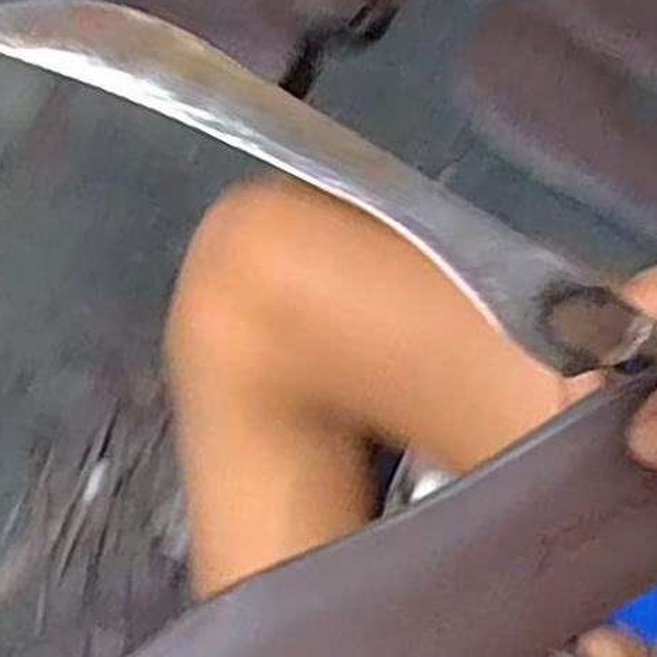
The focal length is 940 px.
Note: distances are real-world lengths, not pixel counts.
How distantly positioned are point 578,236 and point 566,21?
0.552 ft

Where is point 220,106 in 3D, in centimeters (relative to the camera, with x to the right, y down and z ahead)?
(-3.0, -6.3, 28.1)

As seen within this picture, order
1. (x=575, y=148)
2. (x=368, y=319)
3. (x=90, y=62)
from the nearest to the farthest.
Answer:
1. (x=90, y=62)
2. (x=368, y=319)
3. (x=575, y=148)

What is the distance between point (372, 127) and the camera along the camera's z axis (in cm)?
70.4

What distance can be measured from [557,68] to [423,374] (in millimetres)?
356

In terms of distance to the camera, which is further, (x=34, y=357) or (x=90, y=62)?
(x=34, y=357)

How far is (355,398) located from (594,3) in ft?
1.431

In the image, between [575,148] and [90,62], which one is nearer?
[90,62]

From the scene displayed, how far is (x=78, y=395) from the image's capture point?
0.695 metres

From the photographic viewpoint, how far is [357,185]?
294 millimetres

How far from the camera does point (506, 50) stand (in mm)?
702

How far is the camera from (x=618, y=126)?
0.679 meters

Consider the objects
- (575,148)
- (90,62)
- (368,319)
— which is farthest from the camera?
(575,148)

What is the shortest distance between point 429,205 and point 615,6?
1.650 ft

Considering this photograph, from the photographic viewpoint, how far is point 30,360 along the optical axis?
28.04 inches

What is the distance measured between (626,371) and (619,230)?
0.366 metres

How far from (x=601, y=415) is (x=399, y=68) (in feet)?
1.520

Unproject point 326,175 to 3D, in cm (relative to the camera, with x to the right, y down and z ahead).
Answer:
(0.0, -4.6, 29.2)

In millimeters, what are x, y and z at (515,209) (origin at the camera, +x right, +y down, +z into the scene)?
(135, -85, 678)

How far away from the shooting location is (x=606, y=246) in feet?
2.174

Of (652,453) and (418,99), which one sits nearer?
(652,453)

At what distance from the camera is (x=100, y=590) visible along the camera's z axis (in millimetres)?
654

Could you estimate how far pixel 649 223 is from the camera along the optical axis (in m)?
0.661
